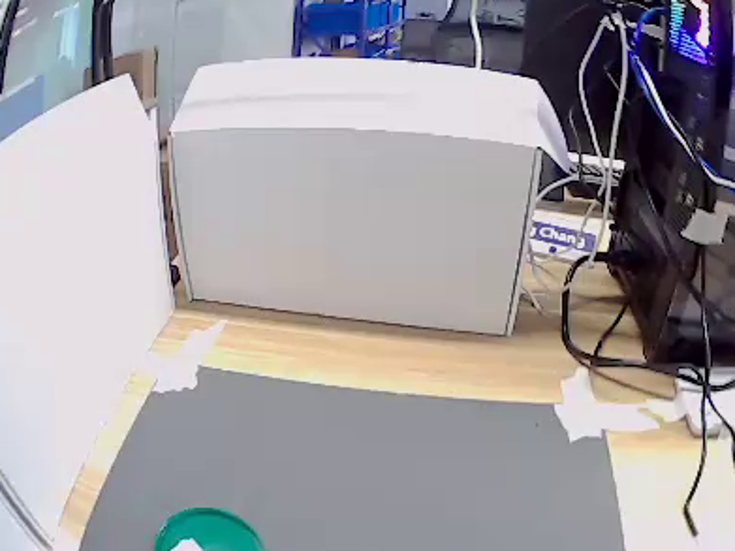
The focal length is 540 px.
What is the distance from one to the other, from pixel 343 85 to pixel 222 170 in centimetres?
13.3

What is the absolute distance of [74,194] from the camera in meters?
0.336

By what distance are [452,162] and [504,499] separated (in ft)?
0.871

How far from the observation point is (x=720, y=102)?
1.008 feet

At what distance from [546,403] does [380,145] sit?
0.254 m

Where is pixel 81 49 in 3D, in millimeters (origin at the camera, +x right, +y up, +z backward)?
(-1801, 1376, -2222)

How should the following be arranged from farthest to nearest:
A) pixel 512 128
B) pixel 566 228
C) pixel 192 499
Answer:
pixel 566 228 > pixel 512 128 > pixel 192 499

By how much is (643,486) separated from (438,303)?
0.854 ft

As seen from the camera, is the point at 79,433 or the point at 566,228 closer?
the point at 79,433

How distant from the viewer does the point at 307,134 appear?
0.434 metres

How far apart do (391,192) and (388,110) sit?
72mm

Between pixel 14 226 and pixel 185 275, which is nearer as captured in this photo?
pixel 14 226

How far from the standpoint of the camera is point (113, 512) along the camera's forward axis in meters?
0.307

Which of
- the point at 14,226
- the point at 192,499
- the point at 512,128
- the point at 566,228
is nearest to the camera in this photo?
the point at 14,226

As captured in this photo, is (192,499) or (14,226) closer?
(14,226)

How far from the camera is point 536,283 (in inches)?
23.13

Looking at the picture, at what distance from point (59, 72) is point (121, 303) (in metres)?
2.625

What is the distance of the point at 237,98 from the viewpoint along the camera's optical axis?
45.2cm

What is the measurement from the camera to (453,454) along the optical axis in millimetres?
377

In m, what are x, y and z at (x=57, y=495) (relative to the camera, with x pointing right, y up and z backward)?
(-0.260, -0.169, -0.289)

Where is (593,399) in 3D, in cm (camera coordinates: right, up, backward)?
(19.3, -10.8, -42.0)

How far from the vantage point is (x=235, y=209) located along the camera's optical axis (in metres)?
0.486

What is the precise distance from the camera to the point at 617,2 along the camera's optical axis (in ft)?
1.293
